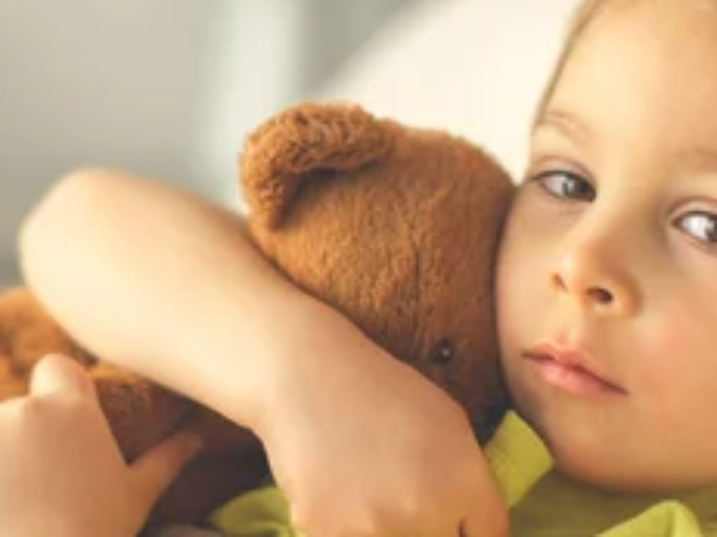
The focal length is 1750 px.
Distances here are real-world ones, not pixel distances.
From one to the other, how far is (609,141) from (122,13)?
8.81 feet

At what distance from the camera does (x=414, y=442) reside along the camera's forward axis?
758 mm

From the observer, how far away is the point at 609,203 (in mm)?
783

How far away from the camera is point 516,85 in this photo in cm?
121

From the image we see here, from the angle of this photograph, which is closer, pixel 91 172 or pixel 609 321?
pixel 609 321

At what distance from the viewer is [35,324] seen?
908 millimetres

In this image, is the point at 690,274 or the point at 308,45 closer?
the point at 690,274

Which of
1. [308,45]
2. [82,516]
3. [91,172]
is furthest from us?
[308,45]

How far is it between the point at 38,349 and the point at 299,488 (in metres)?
0.20

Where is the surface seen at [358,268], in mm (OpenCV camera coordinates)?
(0, 0, 817)

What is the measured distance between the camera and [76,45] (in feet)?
11.1

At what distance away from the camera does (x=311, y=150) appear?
2.62ft

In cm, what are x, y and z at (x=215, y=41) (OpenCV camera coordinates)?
(-28, -44, 341)

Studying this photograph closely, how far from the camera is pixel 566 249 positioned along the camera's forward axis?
0.77m

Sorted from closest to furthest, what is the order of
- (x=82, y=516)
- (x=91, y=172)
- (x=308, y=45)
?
(x=82, y=516), (x=91, y=172), (x=308, y=45)

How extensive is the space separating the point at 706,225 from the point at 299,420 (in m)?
0.20

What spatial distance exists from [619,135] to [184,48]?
268 centimetres

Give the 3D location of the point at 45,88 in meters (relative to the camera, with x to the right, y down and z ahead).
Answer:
(-0.61, -0.35, 3.37)

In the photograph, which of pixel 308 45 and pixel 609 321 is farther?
pixel 308 45

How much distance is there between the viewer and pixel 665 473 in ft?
2.65

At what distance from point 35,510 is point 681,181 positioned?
32 centimetres

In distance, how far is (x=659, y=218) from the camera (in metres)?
0.79

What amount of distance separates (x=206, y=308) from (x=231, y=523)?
0.12 m
